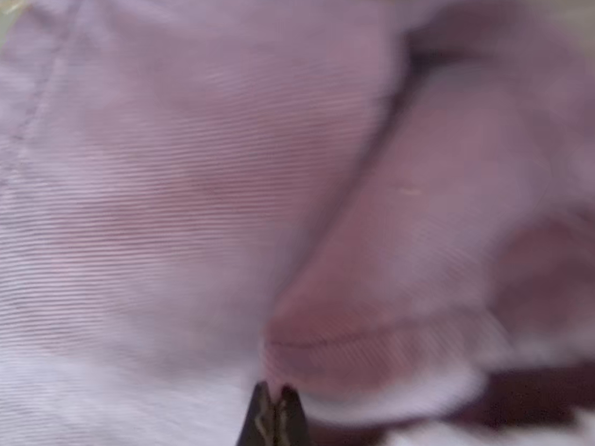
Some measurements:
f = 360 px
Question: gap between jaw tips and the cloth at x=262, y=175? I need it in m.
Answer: about 0.058 m

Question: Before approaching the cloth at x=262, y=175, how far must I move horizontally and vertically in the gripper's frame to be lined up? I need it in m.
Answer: left 0.001 m and up 0.045 m

